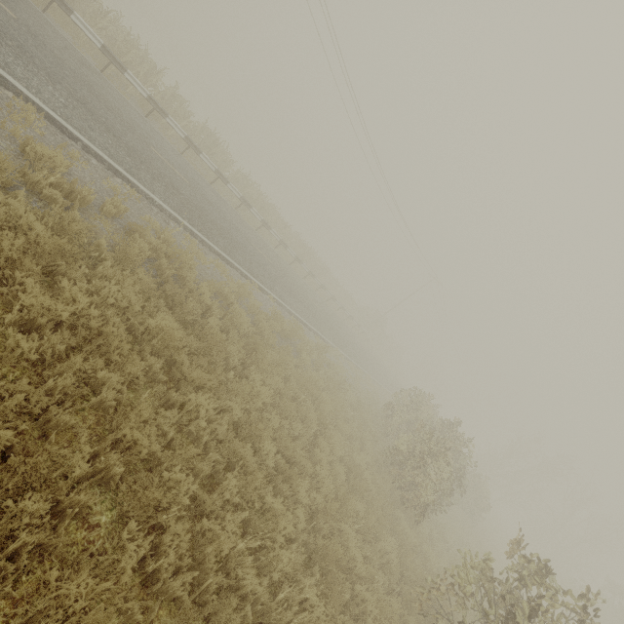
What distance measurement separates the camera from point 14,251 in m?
3.98

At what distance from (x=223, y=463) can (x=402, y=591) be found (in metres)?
6.21

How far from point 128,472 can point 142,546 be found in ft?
3.05

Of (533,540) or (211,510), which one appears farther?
(533,540)

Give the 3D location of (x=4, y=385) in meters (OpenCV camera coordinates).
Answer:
(-3.15, 0.75, 3.20)

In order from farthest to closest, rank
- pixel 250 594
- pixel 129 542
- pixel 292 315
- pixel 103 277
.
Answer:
pixel 292 315, pixel 103 277, pixel 250 594, pixel 129 542

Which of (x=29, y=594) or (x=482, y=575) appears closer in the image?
(x=29, y=594)

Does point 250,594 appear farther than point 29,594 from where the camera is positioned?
Yes

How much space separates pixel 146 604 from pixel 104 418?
2.13 m

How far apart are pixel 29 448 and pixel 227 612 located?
9.72 ft

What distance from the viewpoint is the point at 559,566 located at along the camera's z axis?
3316cm

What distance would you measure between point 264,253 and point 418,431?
1156cm

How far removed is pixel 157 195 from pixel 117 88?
25.9 ft

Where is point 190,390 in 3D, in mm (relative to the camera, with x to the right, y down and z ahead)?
(-2112, 1366, 5430)

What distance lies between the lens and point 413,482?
1184 centimetres

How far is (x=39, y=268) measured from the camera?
4.18 m

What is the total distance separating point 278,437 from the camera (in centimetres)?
710

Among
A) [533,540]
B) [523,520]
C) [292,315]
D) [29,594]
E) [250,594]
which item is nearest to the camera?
[29,594]

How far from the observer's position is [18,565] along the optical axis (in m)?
2.61

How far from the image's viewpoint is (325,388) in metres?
12.3

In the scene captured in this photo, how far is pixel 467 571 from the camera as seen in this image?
21.6 ft

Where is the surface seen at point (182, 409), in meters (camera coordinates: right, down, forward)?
(-2.27, 1.71, 5.49)

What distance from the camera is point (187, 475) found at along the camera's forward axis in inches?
183
